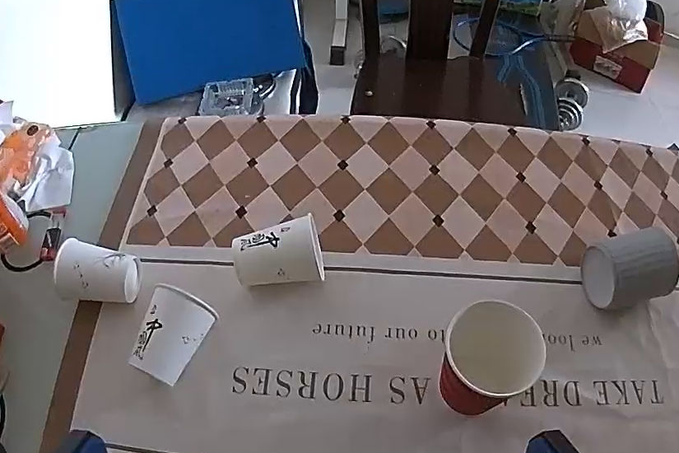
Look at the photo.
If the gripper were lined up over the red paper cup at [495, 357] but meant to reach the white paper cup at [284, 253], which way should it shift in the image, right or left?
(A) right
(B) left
(B) left

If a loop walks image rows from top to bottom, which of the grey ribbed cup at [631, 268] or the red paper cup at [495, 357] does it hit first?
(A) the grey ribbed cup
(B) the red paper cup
(A) the grey ribbed cup

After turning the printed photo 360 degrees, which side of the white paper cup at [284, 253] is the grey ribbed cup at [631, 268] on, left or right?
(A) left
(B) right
(B) right

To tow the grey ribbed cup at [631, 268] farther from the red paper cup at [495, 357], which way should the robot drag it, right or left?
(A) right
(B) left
(A) right

